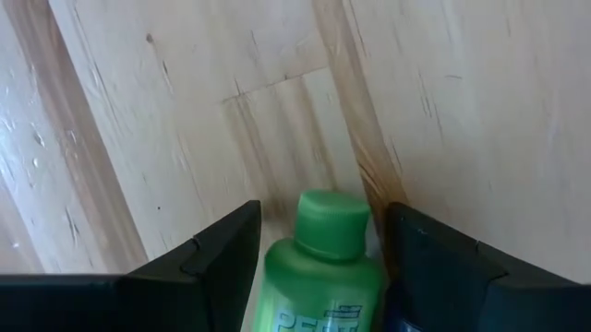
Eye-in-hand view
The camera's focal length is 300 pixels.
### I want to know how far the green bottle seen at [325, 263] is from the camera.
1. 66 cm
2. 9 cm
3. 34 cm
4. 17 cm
2

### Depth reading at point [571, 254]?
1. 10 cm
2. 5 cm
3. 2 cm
1

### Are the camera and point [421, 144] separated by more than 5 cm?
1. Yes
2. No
1

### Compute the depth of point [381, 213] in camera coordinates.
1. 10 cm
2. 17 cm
1

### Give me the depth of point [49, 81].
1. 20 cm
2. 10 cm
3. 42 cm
2

